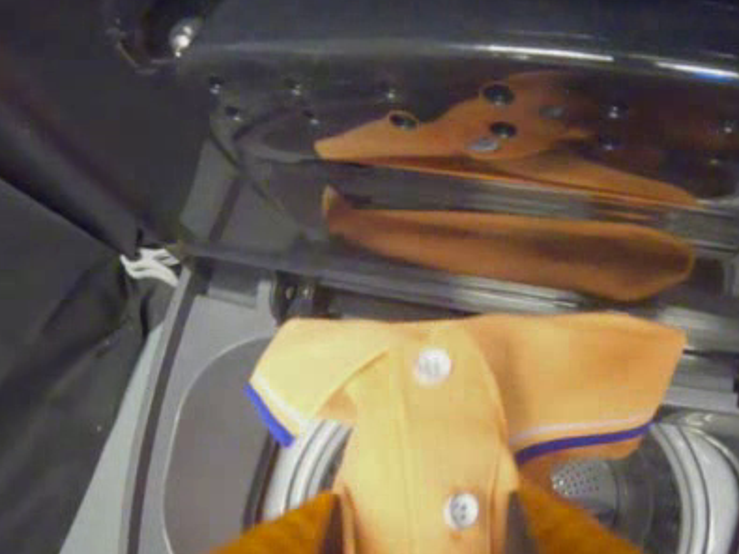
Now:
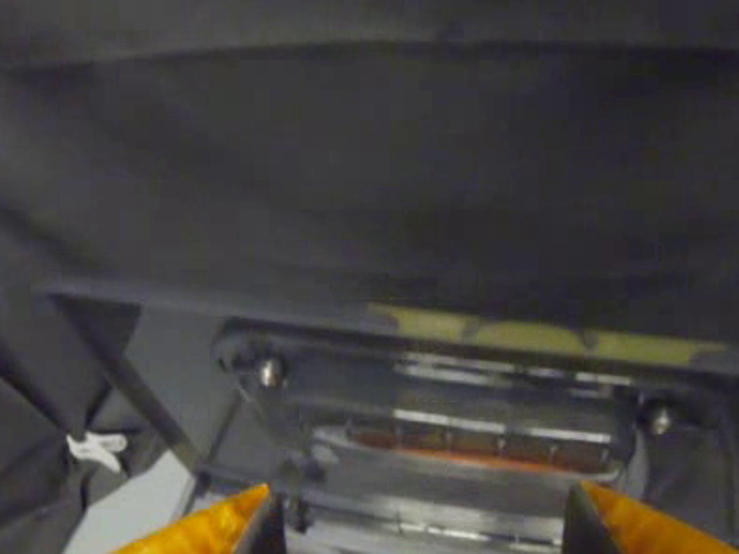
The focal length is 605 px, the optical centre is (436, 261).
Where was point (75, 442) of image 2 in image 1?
[130, 261]
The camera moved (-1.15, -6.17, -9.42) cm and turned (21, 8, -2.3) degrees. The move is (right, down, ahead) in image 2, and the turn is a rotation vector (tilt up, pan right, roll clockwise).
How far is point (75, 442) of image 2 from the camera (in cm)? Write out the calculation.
Match in image 1: (130, 261)
Lens distortion: too large to triangulate
Estimated depth: about 98.8 cm
